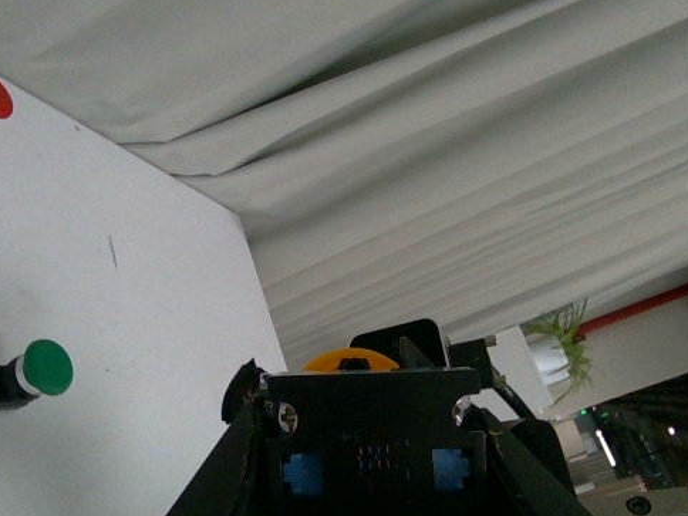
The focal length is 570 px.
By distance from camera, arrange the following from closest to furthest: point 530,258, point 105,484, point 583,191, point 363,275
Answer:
point 105,484, point 583,191, point 363,275, point 530,258

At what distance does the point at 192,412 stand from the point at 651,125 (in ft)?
2.771

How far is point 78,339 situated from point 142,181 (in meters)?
0.283

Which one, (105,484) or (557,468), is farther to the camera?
(105,484)

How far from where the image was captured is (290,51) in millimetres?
608

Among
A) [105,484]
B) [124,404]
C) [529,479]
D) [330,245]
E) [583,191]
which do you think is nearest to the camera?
[529,479]

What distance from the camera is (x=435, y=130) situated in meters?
0.827

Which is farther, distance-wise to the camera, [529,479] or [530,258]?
[530,258]

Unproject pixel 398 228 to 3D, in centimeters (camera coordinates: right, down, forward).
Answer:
(9.5, -5.2, 101.7)

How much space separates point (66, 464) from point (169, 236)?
14.26 inches

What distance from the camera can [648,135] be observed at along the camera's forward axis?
3.132ft

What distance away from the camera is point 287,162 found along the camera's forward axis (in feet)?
2.605

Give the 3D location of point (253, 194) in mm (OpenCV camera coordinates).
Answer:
(-137, -96, 857)

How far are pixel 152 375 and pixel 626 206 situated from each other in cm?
111.8

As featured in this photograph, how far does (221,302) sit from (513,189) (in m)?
0.524

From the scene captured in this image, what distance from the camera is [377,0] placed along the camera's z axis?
579 millimetres

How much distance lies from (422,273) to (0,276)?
3.240 ft

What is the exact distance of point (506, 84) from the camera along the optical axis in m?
0.737

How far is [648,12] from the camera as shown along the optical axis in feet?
2.285

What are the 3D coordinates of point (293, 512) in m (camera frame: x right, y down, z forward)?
(-0.007, 0.038, 0.082)

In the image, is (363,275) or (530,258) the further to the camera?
(530,258)

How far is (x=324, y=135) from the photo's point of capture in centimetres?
76.7

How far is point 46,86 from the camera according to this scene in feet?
1.784
